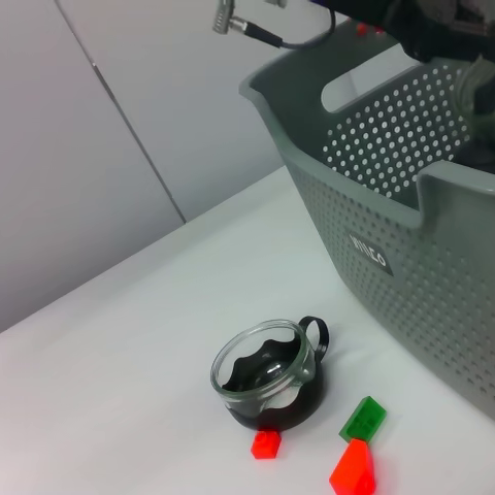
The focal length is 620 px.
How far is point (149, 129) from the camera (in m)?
0.82
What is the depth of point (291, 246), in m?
0.65
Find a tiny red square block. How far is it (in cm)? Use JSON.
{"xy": [266, 442], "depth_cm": 42.4}
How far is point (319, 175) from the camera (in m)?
0.37
